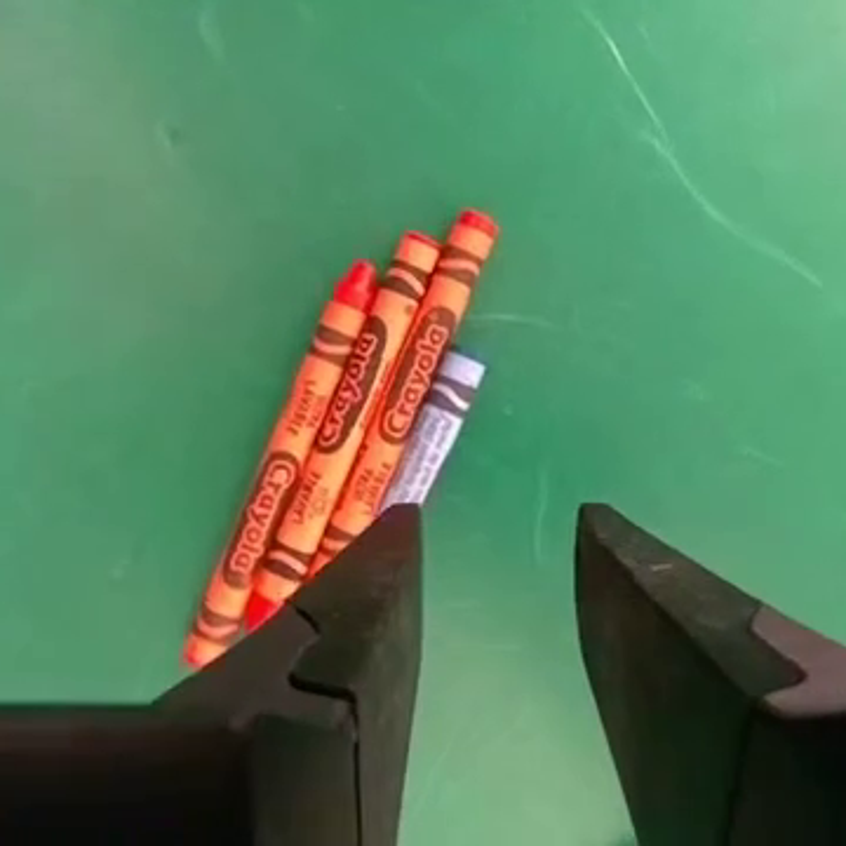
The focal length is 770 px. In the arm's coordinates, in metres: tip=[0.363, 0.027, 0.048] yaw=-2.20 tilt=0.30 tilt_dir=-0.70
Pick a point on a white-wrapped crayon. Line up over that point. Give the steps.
White-wrapped crayon: at (459, 374)
Where the gripper would land: (486, 488)
Offset right in the picture ≈ -0.006 m
Offset up in the picture ≈ 0.024 m
Picture right, in the arm's axes = (cos(yaw), sin(yaw)) = (cos(-2.20), sin(-2.20)) = (-0.589, -0.808)
Picture up, in the arm's axes = (-sin(yaw), cos(yaw)) = (0.808, -0.589)
Move = offset right × picture right + offset up × picture up = -0.006 × (-0.589, -0.808) + 0.024 × (0.808, -0.589) = (0.023, -0.009) m
Goal = tip + move = (0.363, 0.027) + (0.023, -0.009) = (0.386, 0.018) m
Distance to move = √(0.023² + (-0.009)²) = 0.025 m
Lined up to begin with (within 0.02 m)? 0.025 ≥ 0.02, so no
